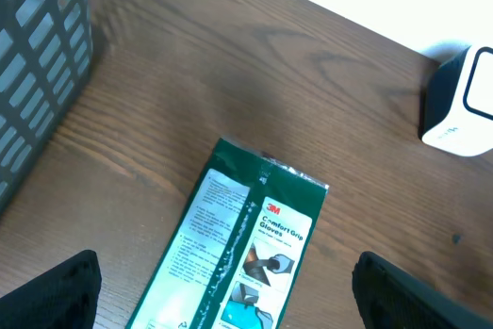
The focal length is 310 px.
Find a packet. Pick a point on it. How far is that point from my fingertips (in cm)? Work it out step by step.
Where the fingertips would meet: at (222, 268), depth ~ 9.5 cm
Packet: at (221, 281), depth ~ 30.4 cm
Ahead = object depth - fingertip depth = 30.4 - 9.5 = 20.9 cm
Right of the fingertips ~ -0.3 cm
Down from the fingertips ~ 8.7 cm
Distance = sqrt(ahead**2 + right**2 + down**2) = sqrt(20.9**2 + (-0.3)**2 + 8.7**2) = 22.6 cm
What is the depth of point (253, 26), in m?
0.43
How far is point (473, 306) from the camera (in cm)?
36.5
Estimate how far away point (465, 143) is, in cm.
40.3
